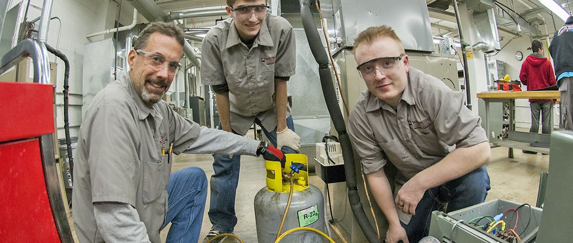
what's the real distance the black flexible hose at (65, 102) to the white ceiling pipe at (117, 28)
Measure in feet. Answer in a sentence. The 3D distance between the black flexible hose at (65, 102) and the white ceiling pipe at (117, 28) comes to 5.2 ft.
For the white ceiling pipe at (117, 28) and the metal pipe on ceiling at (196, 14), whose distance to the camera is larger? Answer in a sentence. Depth comparison of the white ceiling pipe at (117, 28) and the metal pipe on ceiling at (196, 14): the farther is the metal pipe on ceiling.
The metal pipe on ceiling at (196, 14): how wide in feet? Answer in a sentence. To grasp the metal pipe on ceiling at (196, 14), the gripper must open about 0.3 ft.
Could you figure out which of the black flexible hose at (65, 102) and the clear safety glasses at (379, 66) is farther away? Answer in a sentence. Comparing the black flexible hose at (65, 102) with the clear safety glasses at (379, 66), the object at greater depth is the black flexible hose.
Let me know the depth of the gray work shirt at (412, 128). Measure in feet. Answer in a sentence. The distance from the camera to the gray work shirt at (412, 128) is 3.5 ft.
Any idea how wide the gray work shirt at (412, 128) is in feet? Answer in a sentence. The width across the gray work shirt at (412, 128) works out to 1.7 ft.
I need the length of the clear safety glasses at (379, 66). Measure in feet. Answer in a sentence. The estimated length of the clear safety glasses at (379, 66) is 0.5 ft.
